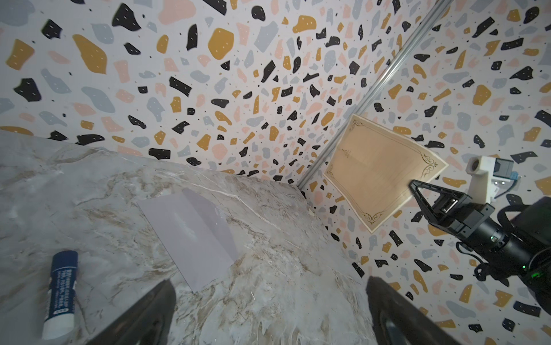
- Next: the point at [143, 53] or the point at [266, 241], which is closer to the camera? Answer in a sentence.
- Depth-wise, of the point at [143, 53] and the point at [266, 241], the nearer is the point at [143, 53].
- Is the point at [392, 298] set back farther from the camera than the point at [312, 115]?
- no
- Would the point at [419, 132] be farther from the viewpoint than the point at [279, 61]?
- yes
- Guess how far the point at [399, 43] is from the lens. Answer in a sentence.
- The camera is separated from the point at [399, 43] by 716 mm.
